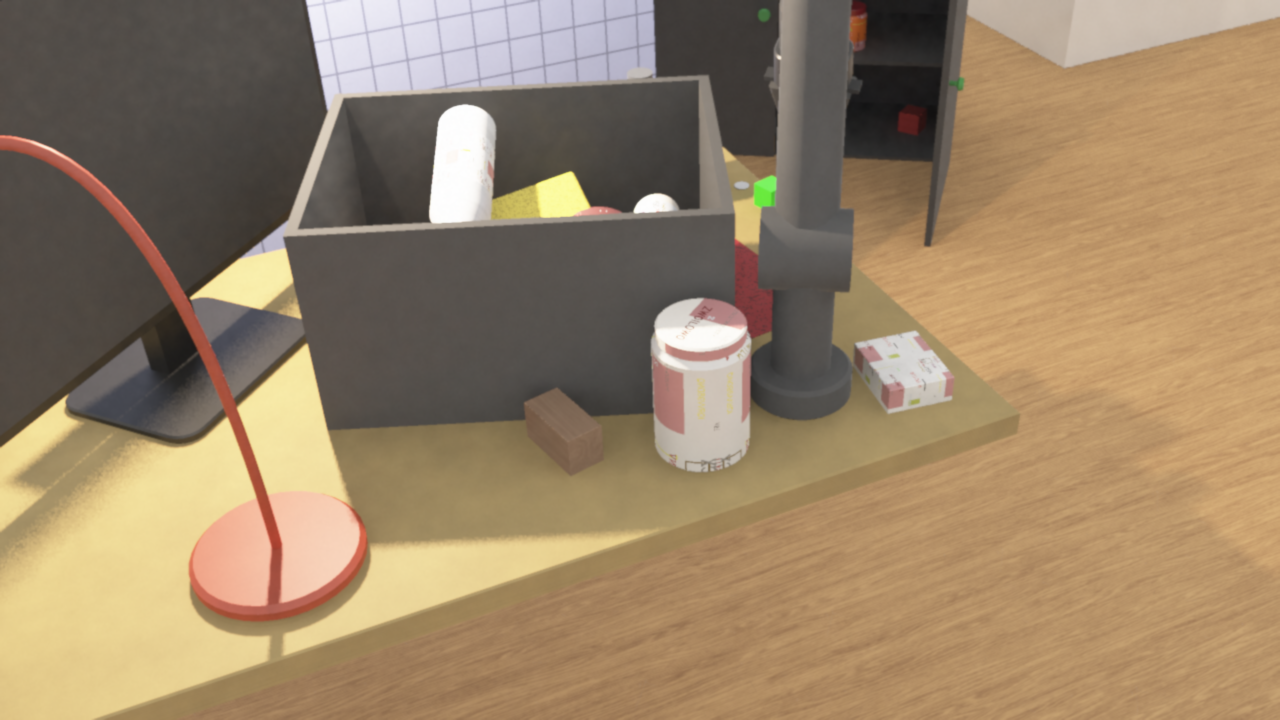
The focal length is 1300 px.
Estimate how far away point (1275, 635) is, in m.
1.865
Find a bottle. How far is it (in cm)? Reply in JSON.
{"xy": [463, 166], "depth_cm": 129.2}
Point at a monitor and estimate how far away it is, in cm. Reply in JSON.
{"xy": [186, 170], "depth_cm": 129.0}
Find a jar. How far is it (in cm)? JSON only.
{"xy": [701, 384], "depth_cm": 113.8}
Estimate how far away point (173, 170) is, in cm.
127.3
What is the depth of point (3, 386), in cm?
113.4
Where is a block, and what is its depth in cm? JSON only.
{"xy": [564, 431], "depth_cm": 119.4}
